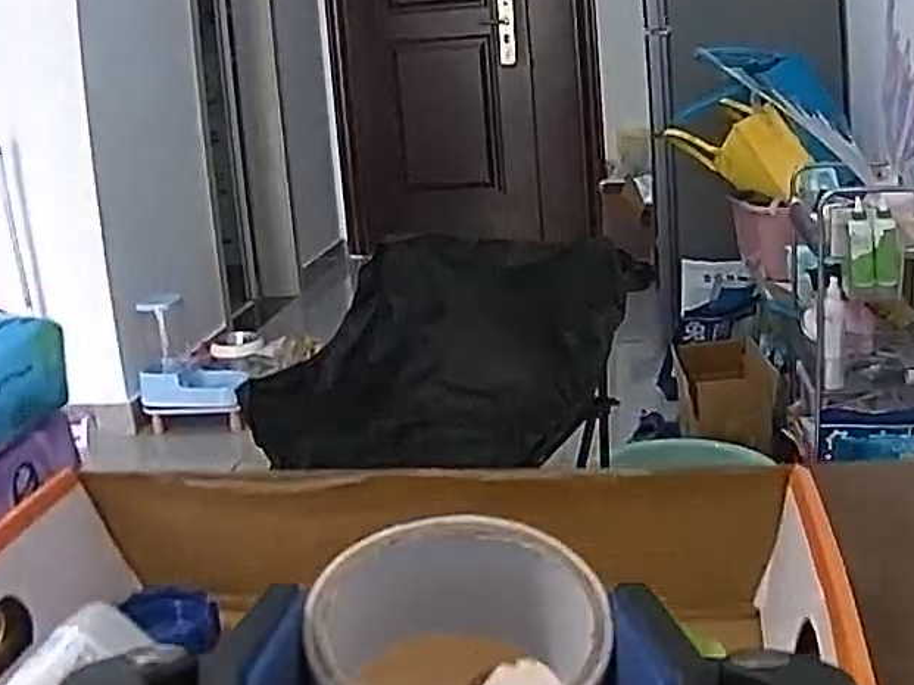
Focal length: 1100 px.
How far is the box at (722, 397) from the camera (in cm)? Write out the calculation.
True size ≈ 20.5 cm
Edge pixels: (681, 401), (776, 393)
Size in the image = √((776 - 681)² + (401 - 393)²) = 95 px
Distance = focal length · true size / size in the image = 1100 · 20.5 / 95 = 237.4 cm
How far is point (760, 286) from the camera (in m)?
2.679
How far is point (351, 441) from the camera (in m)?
1.692
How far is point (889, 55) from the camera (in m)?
2.288
